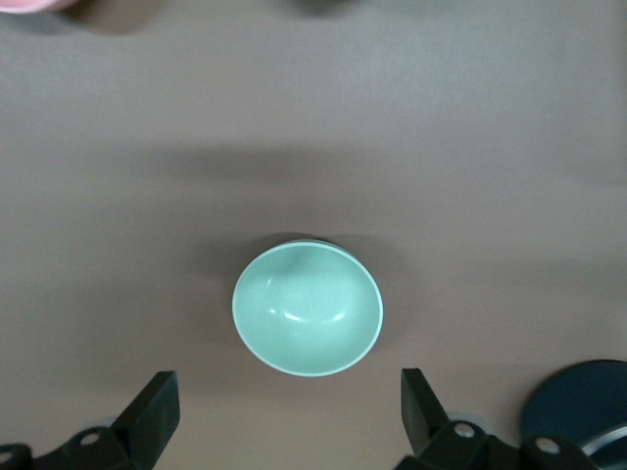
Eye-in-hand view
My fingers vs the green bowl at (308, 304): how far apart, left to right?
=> 0.5 centimetres right to line up with the green bowl at (308, 304).
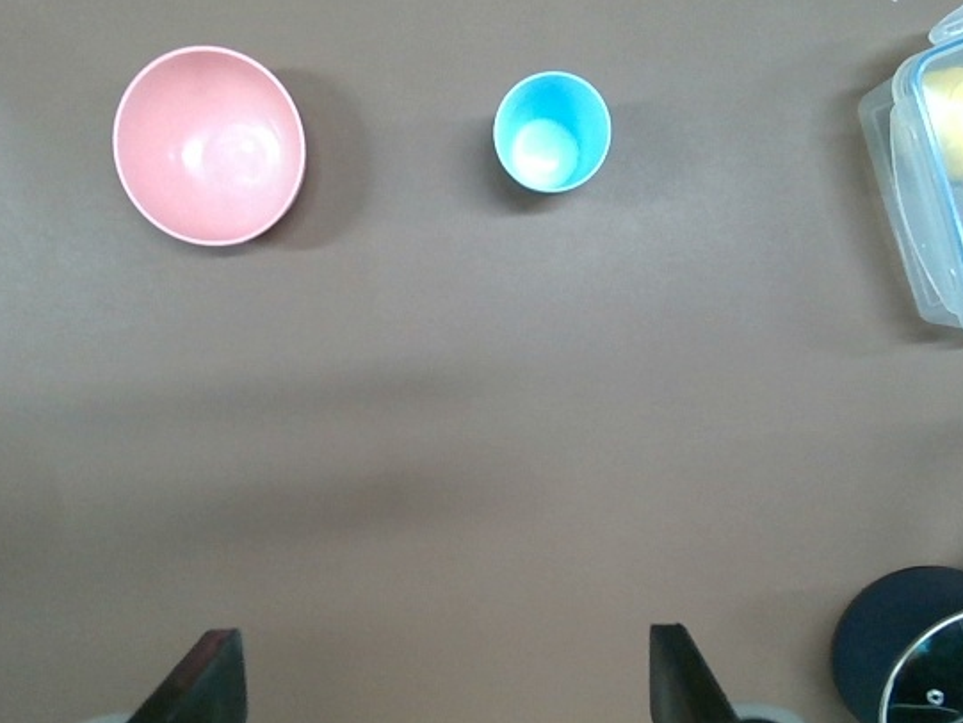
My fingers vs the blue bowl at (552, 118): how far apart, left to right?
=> 5.7 centimetres right to line up with the blue bowl at (552, 118).
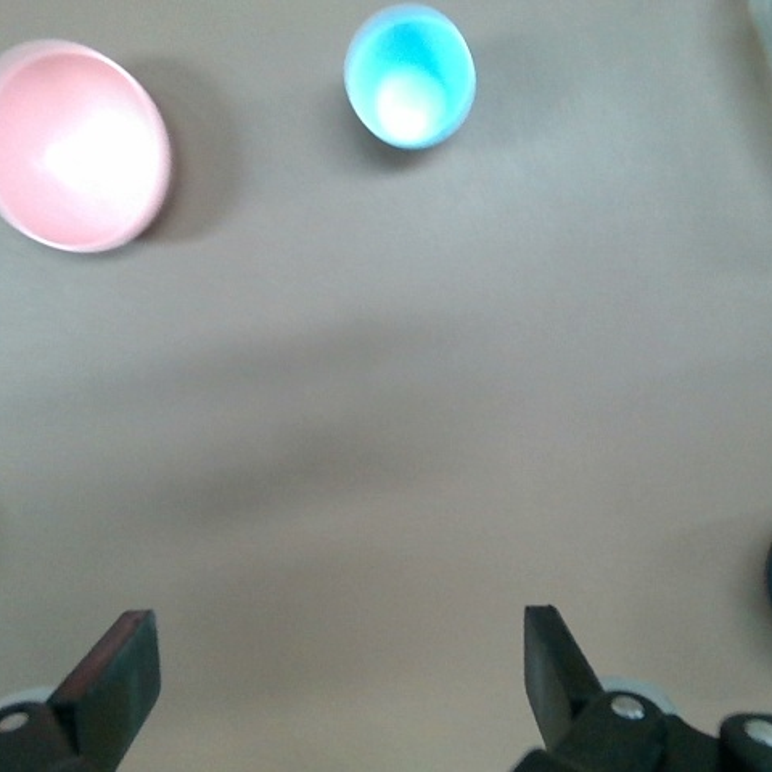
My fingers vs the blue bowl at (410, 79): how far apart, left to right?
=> 3.2 centimetres right to line up with the blue bowl at (410, 79).
